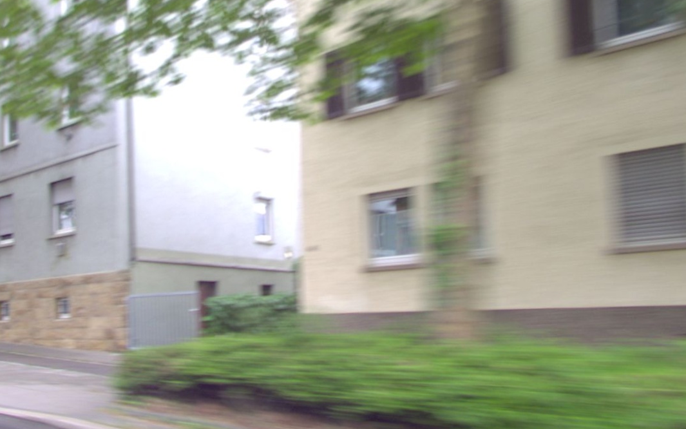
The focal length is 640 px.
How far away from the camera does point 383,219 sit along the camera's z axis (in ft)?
41.7

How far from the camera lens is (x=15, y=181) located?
19.2 meters

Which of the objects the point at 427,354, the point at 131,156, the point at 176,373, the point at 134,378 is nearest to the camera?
the point at 427,354

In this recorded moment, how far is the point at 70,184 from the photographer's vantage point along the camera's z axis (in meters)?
17.9

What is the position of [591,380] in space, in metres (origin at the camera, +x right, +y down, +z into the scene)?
(1.61, 1.08, 4.54)

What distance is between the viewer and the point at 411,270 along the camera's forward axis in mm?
11997

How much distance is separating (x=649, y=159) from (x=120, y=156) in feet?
39.5

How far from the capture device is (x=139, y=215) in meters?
16.9

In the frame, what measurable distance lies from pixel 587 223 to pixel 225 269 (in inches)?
457

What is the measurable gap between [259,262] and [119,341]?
249 inches

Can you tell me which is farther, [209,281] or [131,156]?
[209,281]

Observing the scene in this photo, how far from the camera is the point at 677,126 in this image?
1022 centimetres

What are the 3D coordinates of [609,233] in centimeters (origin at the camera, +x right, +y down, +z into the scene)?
(387, 32, 1049)

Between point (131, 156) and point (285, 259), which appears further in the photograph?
point (285, 259)

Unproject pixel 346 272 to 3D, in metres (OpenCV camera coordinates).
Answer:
(0.04, 1.09, 12.68)

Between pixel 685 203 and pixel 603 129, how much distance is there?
1527mm

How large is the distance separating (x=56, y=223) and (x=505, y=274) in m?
13.3

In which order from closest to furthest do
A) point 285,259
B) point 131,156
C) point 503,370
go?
1. point 503,370
2. point 131,156
3. point 285,259

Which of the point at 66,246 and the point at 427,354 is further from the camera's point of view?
the point at 66,246

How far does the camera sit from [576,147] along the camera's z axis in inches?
420

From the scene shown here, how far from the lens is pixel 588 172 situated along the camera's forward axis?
10763 millimetres

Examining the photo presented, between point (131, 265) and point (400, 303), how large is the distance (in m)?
7.91

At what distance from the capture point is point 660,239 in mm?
10263
